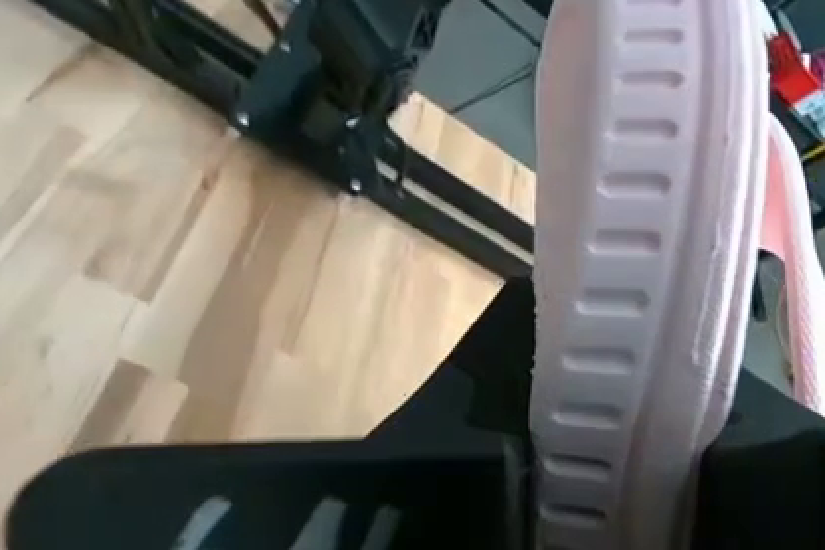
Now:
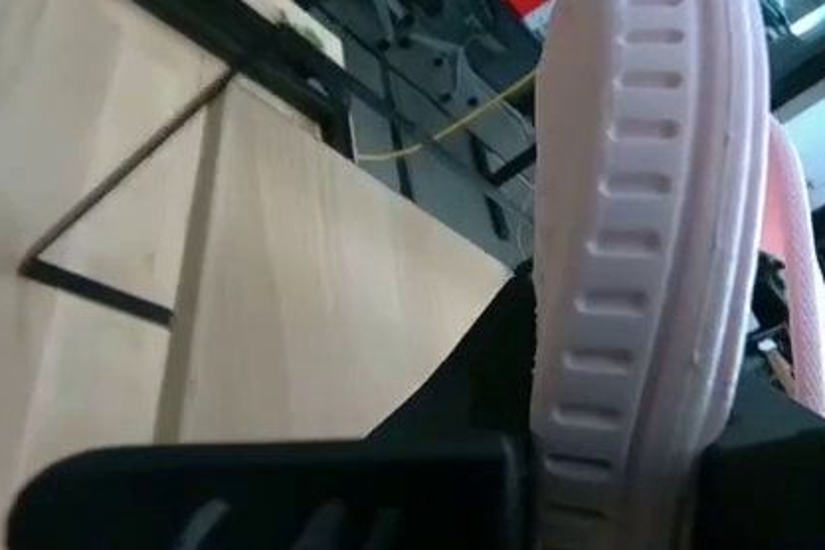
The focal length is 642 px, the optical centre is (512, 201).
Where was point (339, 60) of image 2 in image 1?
hidden
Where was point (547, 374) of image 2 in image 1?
on the gripper
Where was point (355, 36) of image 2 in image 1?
hidden
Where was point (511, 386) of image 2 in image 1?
on the gripper
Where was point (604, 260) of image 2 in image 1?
moved
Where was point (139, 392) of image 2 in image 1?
out of view
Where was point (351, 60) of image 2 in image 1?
hidden
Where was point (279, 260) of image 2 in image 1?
out of view
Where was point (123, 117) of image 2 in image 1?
hidden
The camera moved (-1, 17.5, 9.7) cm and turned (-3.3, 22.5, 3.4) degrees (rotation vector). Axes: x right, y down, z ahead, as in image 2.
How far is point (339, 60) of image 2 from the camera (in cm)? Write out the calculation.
In image 1: hidden, so can't triangulate
Depth by eye ≈ 72.2 cm
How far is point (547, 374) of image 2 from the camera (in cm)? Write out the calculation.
In image 1: it moves with the camera, so can't triangulate
Depth by eye ≈ 6.2 cm
